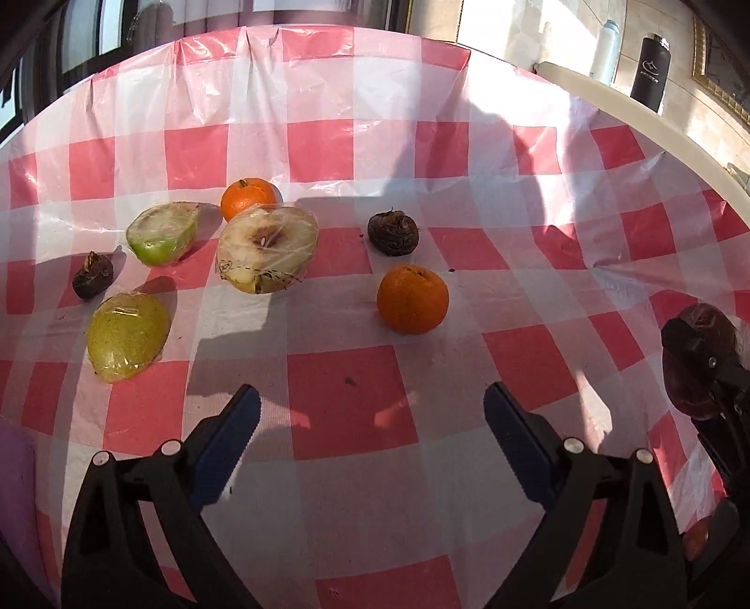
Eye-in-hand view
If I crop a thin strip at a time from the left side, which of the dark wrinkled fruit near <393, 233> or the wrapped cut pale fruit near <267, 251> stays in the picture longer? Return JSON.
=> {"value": "the dark wrinkled fruit"}
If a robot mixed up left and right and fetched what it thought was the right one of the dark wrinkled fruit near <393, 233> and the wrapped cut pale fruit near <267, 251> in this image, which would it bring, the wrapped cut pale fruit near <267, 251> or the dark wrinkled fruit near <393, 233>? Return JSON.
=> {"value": "the wrapped cut pale fruit"}
